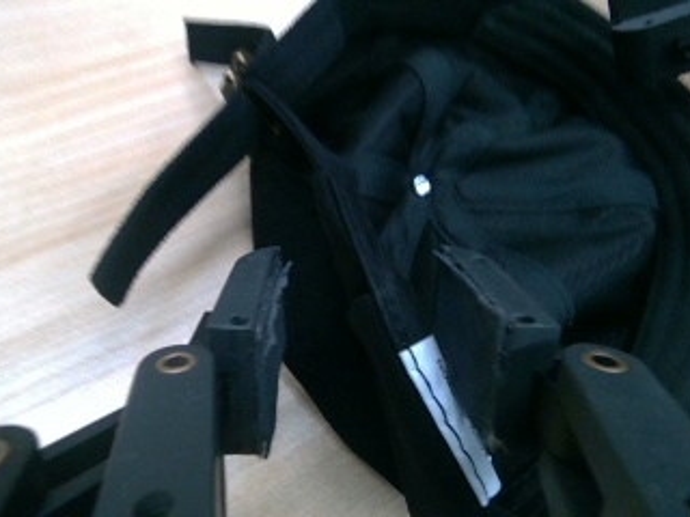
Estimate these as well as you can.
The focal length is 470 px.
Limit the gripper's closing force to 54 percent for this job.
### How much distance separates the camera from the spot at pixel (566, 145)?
About 175 mm.

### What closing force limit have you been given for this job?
My closing force is limited to 54 percent.

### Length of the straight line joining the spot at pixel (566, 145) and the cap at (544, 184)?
It's about 18 mm.

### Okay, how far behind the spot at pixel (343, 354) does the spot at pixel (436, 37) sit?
Roughly 76 mm.

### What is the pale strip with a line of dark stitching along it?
A sewn-in white label

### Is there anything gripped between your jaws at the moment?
My jaws are open on either side of the dark cap's edge, and they don't appear to be gripping it.

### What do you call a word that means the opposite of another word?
An antonym

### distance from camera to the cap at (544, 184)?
Maybe 170 mm.

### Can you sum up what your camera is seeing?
A dark cap lies with its inside showing on a pale wooden surface, with two black gripper jaws in front of it.

